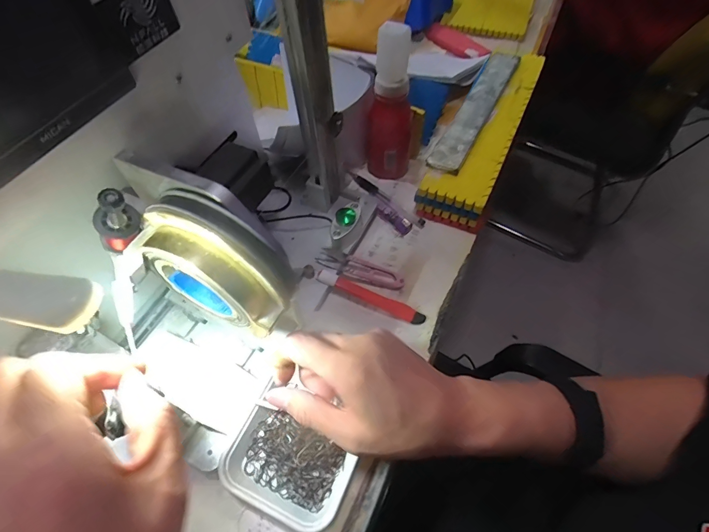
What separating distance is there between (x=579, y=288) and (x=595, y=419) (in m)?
1.258

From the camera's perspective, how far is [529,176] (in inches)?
46.75

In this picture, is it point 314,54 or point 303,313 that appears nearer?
point 314,54

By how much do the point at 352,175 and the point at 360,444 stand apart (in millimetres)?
364

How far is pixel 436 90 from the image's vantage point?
51.1 cm

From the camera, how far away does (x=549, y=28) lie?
0.733 meters

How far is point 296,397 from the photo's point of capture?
11.34 inches

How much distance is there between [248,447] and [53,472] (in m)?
0.212

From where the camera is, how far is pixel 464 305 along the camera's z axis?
1.659 meters

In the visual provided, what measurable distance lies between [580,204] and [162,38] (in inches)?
46.99

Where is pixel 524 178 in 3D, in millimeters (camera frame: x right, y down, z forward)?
(539, -278, 1205)

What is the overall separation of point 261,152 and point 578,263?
3.898ft

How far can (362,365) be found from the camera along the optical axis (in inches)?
10.56

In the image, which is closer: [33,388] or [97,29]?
[33,388]

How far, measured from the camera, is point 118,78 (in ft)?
0.883

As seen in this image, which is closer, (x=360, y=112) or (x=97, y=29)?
(x=97, y=29)

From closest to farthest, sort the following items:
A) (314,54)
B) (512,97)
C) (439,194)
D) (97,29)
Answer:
(97,29), (314,54), (439,194), (512,97)

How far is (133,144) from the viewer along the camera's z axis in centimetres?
30.4

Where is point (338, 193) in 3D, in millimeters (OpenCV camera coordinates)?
(-20, -93, 487)

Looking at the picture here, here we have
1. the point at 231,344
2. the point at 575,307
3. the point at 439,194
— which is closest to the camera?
the point at 231,344

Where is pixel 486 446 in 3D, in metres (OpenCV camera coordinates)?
(0.097, 0.132, 0.277)

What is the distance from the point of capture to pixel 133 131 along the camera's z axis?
30.1cm

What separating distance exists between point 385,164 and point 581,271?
1.114 metres
